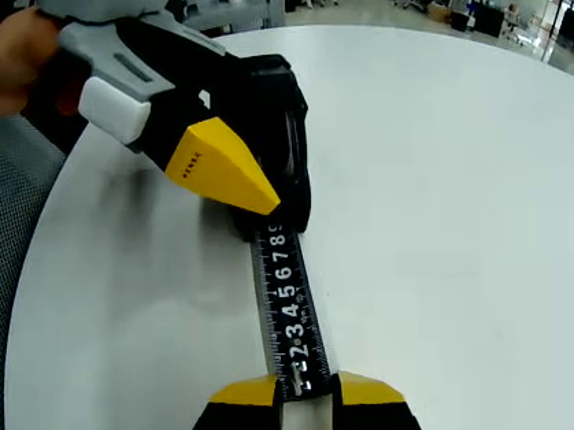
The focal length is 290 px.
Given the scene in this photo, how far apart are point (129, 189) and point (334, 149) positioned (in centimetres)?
16.1

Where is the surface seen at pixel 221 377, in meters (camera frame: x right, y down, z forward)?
(-0.032, 0.076, 0.120)

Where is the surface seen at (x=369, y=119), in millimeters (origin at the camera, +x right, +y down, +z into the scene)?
(70, -84, 237)

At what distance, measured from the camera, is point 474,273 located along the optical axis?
0.470 feet

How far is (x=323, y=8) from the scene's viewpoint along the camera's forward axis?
3.170 metres

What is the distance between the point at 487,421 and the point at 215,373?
140 mm

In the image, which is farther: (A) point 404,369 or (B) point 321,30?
(B) point 321,30

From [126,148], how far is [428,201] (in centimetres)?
25.8

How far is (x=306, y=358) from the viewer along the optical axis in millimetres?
112

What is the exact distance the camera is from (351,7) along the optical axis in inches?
127.93

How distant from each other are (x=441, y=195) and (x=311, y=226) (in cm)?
9.5

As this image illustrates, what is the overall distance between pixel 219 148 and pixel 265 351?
3.69 inches

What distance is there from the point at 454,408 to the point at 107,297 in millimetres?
202

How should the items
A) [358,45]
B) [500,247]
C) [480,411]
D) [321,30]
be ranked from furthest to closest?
[321,30], [358,45], [500,247], [480,411]

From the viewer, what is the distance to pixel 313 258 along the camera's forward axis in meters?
0.157

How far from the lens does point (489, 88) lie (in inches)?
11.73

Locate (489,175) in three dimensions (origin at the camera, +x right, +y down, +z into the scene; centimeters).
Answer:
(16.2, -3.5, 19.2)

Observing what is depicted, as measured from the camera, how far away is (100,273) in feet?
0.522

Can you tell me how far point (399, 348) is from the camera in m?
0.122

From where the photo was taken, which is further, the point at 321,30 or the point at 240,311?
the point at 321,30

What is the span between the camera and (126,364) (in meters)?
0.123

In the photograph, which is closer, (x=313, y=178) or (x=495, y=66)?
(x=313, y=178)

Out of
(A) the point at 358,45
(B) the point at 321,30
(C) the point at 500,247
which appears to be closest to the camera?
(C) the point at 500,247
